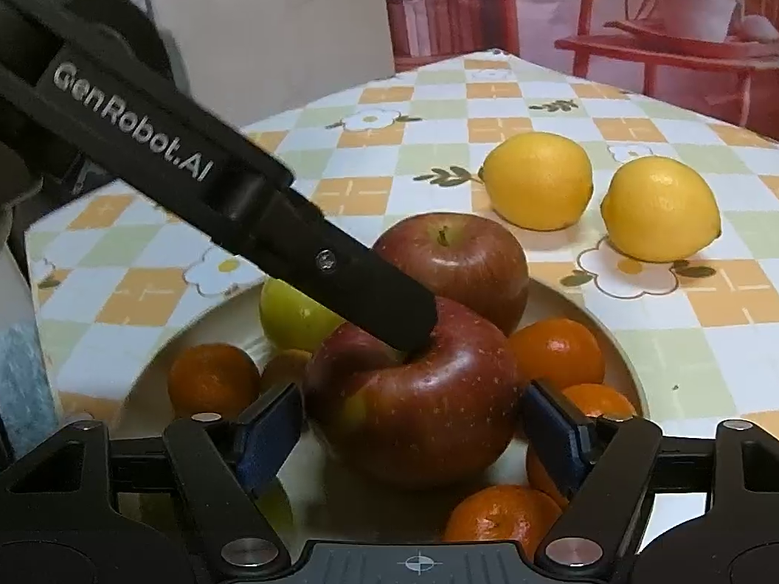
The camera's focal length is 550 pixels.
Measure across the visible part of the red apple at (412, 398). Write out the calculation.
Real size ≈ 5.5 cm
Edges: (314, 425), (518, 371)
Size in pixels = √((518 − 314)² + (425 − 371)²) = 211 px
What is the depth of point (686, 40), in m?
0.79
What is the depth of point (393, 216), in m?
0.35
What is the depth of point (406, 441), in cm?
12.8
